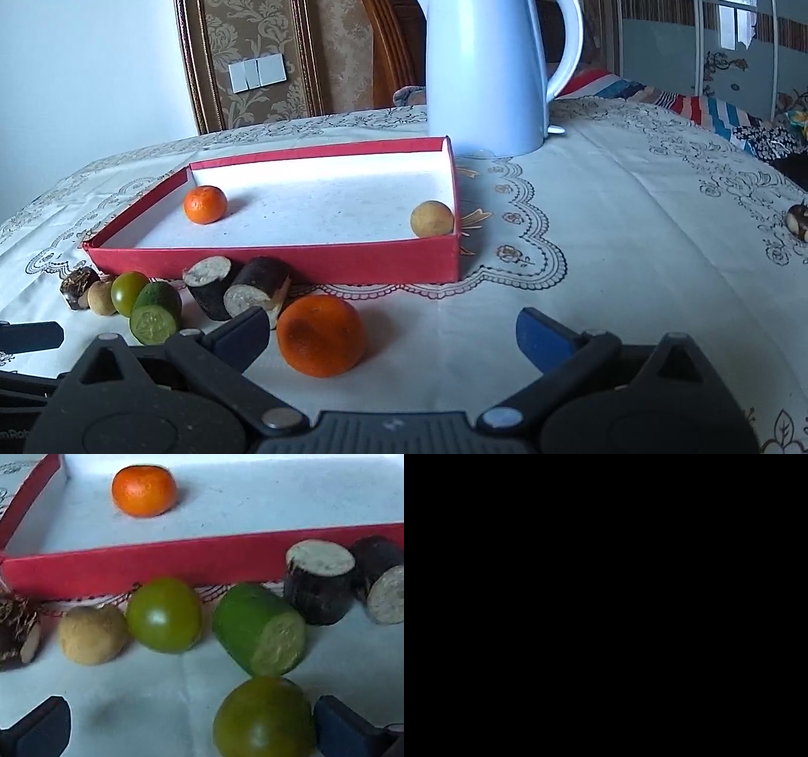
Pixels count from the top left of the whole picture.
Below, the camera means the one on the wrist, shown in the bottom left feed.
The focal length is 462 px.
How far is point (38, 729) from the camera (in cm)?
11.3
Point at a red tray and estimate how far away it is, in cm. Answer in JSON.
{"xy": [260, 559], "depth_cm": 23.0}
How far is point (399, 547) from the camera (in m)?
0.215
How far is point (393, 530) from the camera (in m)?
0.225
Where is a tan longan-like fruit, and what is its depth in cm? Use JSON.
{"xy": [94, 633], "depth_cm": 19.2}
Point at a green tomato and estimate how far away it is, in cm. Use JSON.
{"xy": [262, 725], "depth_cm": 13.9}
